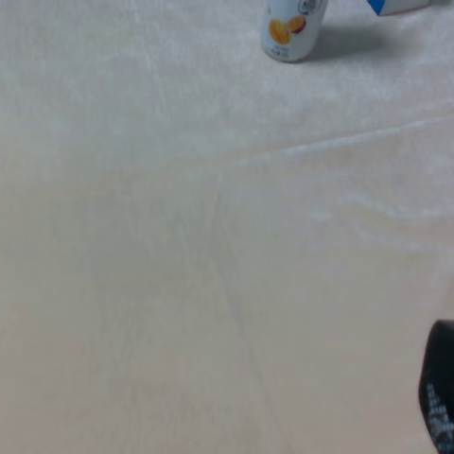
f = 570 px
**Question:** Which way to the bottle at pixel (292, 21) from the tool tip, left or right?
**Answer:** Right.

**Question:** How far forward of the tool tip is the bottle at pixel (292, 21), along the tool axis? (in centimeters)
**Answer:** 40.5 cm.

